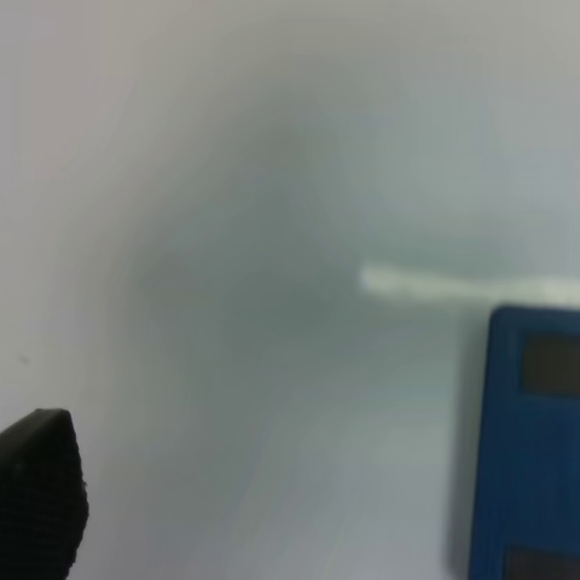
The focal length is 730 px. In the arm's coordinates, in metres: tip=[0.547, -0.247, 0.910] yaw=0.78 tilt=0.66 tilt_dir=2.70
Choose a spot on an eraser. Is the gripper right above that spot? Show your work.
Eraser: at (561, 448)
Spot straight below the gripper: (483, 468)
Gap right in the image ~ 0.027 m
Gap up in the image ~ 0.006 m
Image right, in the arm's axes = (cos(yaw), sin(yaw)) = (cos(0.78), sin(0.78)) = (0.711, 0.703)
Image up, in the arm's axes = (-sin(yaw), cos(yaw)) = (-0.703, 0.711)
Move = gap right * image right + gap up * image up = 0.027 * (0.711, 0.703) + 0.006 * (-0.703, 0.711) = (0.015, 0.023) m
Goal = tip + move = (0.547, -0.247) + (0.015, 0.023) = (0.562, -0.224) m
Length of the move = sqrt(0.015**2 + 0.023**2) = 0.027 m
Lined up (within 0.02 m)? 0.027 >= 0.02, so no
